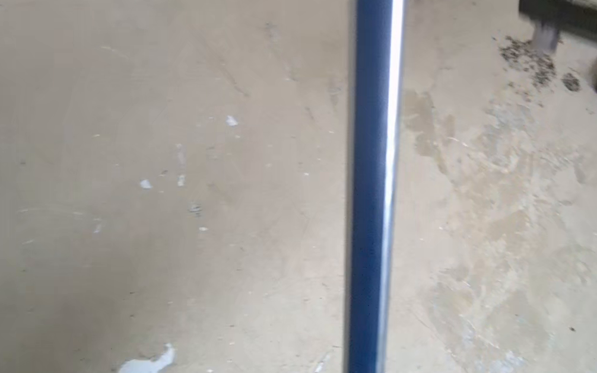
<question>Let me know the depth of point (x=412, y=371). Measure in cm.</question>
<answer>About 24 cm.</answer>
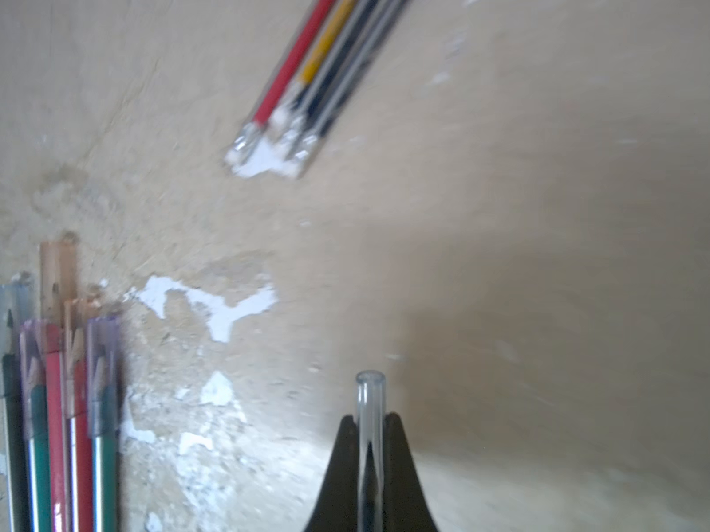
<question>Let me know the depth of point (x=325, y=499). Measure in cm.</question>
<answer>About 6 cm.</answer>
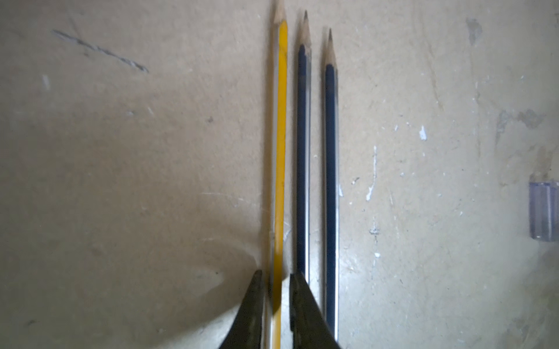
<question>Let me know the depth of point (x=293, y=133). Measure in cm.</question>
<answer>About 10 cm.</answer>
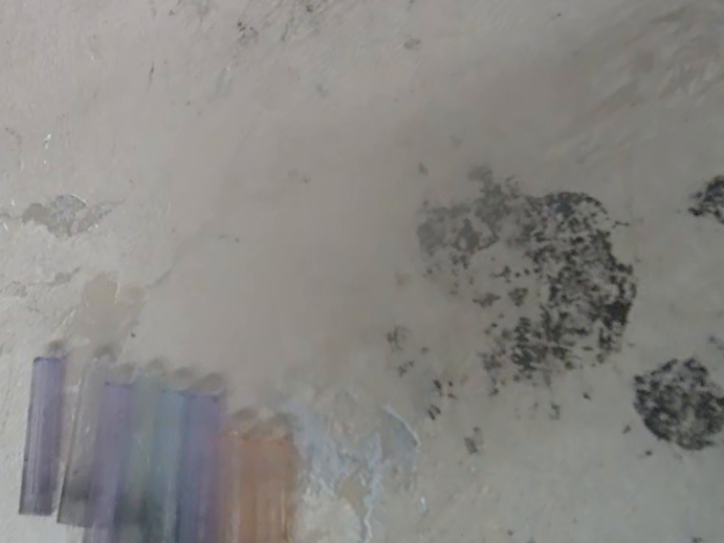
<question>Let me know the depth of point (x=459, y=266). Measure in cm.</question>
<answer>About 22 cm.</answer>
